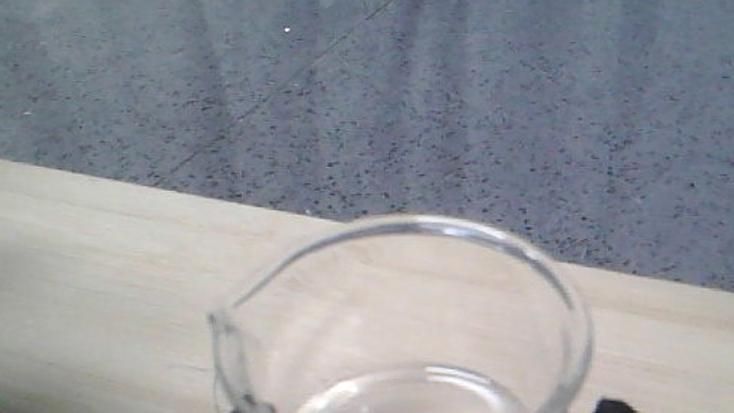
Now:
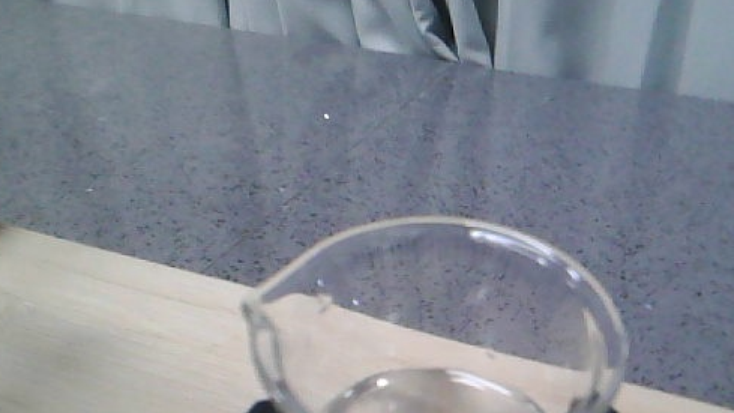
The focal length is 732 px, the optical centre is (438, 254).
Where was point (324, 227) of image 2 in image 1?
[285, 138]
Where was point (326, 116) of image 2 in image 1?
[287, 30]
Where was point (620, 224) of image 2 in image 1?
[606, 121]
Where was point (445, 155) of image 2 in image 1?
[415, 63]
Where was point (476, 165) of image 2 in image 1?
[450, 71]
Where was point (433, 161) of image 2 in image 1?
[402, 69]
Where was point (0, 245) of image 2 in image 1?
out of view
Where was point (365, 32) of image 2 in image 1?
out of view
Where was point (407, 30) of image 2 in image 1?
out of view
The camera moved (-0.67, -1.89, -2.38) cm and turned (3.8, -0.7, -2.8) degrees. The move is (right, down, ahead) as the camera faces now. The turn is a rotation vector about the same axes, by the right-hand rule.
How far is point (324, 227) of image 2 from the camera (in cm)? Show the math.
In image 1: (285, 138)
Lens distortion: small
Corrected for the turn = (285, 138) rotated by (-3.8, 0.7, 2.8) degrees = (300, 181)
Parallax in y = 181 − 227 = -46 px
Pixels from centre = 181 − 254 = -73 px
Depth = (focal length × move down − pixels from centre × move ahead) ÷ parallax = (732 × (-1.89) − (-73) × (-2.38)) ÷ (-46) = (-1383.48 − 173.74) ÷ (-46) = -1557.22 ÷ (-46) = 33.9 cm
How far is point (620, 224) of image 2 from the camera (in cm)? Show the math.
In image 1: (606, 121)
Lens distortion: small
Corrected for the turn = (606, 121) rotated by (-3.8, 0.7, 2.8) degrees = (619, 179)
Parallax in y = 179 − 224 = -45 px
Pixels from centre = 179 − 254 = -75 px
Depth = (focal length × move down − pixels from centre × move ahead) ÷ parallax = (732 × (-1.89) − (-75) × (-2.38)) ÷ (-45) = (-1383.48 − 178.5) ÷ (-45) = -1561.98 ÷ (-45) = 34.7 cm
